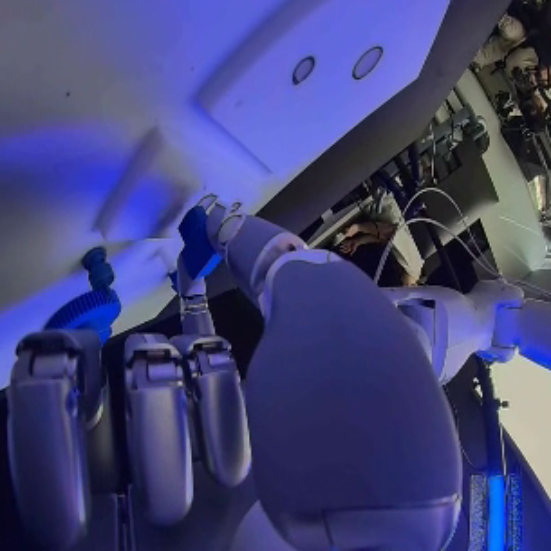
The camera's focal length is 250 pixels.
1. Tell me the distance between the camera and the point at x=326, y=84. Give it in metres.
About 0.115 m
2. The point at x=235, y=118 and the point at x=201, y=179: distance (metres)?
About 0.036 m
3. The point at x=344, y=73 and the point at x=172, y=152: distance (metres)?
About 0.095 m
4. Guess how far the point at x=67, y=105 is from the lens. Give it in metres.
About 0.047 m
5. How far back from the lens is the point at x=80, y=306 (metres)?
About 0.124 m
